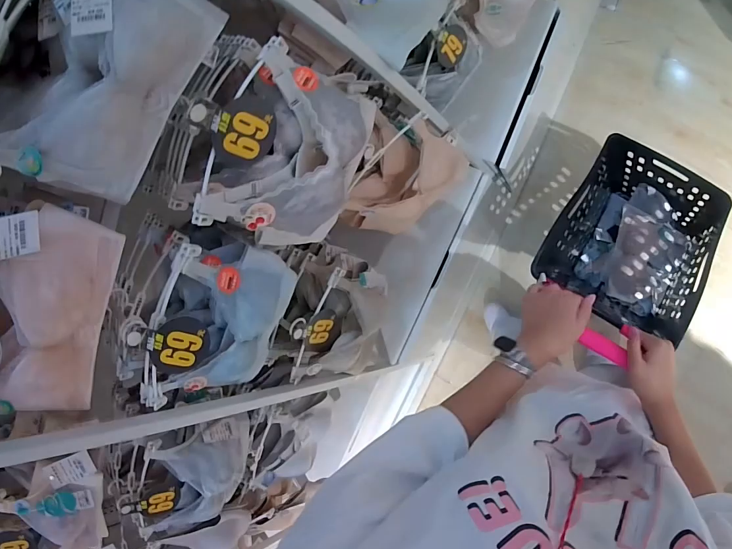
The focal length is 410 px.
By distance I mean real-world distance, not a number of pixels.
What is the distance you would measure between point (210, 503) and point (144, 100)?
0.726m

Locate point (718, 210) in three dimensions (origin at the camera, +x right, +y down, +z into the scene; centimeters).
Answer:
(87.1, -20.0, 72.7)

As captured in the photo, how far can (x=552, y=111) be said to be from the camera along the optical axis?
1.285 metres

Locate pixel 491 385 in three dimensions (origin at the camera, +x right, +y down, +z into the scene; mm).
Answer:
(155, 136, 473)

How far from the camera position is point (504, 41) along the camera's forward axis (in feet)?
2.837

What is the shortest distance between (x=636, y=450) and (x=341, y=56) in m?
0.731

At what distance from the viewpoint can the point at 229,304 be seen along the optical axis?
609 mm

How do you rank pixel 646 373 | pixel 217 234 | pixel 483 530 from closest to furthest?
pixel 483 530 < pixel 646 373 < pixel 217 234

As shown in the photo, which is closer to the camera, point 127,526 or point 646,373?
point 646,373

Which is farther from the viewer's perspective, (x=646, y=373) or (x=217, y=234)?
(x=217, y=234)

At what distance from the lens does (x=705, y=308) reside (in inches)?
39.91

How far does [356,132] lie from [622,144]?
75.1 cm

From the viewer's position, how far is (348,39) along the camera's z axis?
0.539 m

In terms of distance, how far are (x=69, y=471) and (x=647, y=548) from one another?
2.381 ft

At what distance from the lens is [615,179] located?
1.030 meters

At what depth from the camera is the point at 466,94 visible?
89.6 centimetres

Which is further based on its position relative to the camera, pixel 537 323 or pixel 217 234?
pixel 217 234

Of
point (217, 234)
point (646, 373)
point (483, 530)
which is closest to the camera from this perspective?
point (483, 530)

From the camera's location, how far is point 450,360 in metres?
1.556

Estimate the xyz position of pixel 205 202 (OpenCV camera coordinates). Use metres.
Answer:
(-0.211, -0.098, 0.501)

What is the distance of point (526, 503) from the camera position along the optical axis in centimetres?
23.9

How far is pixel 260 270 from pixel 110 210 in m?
0.280

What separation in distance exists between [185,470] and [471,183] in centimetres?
95.9
